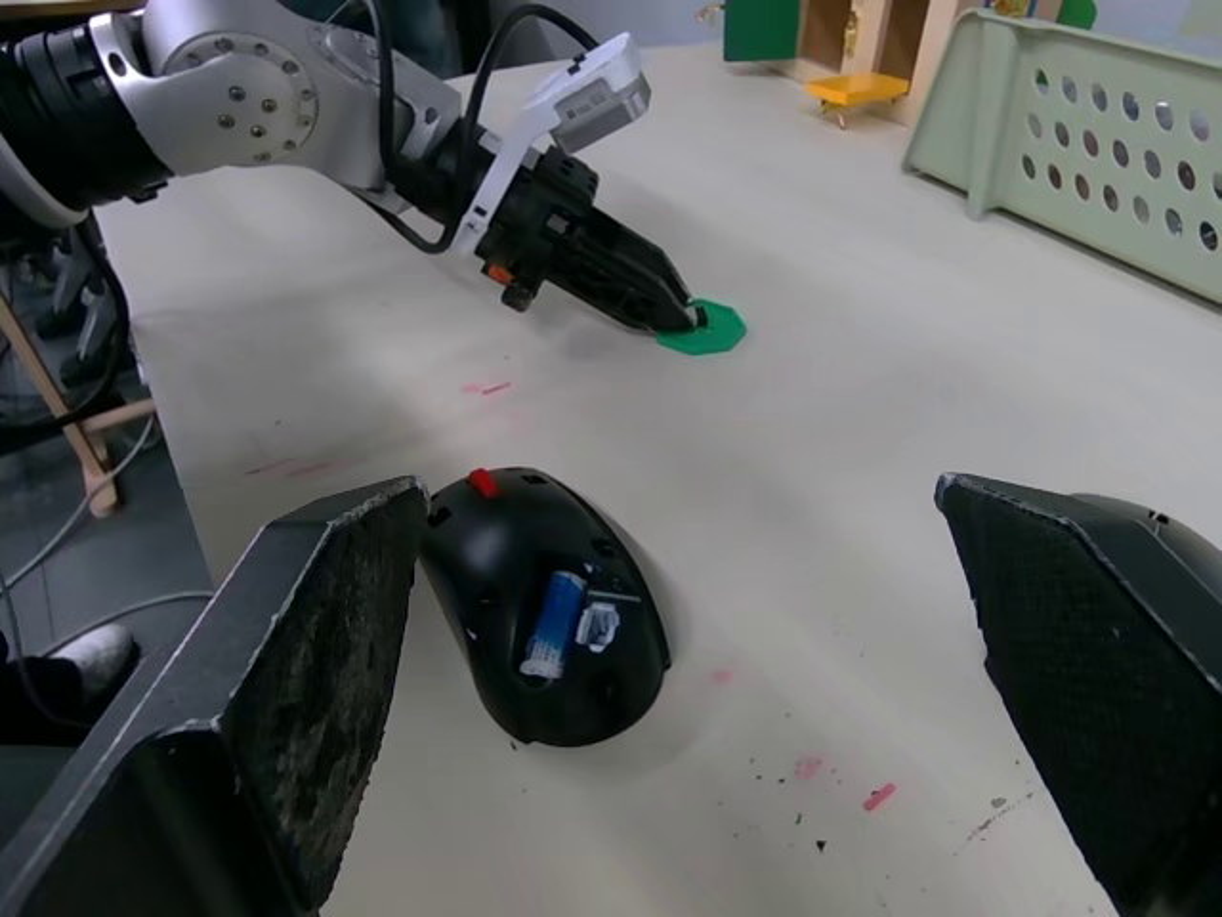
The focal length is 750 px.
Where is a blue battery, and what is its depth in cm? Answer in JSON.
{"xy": [566, 587], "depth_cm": 21.8}
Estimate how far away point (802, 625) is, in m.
0.238
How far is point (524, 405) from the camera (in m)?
0.329
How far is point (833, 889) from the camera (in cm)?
17.7
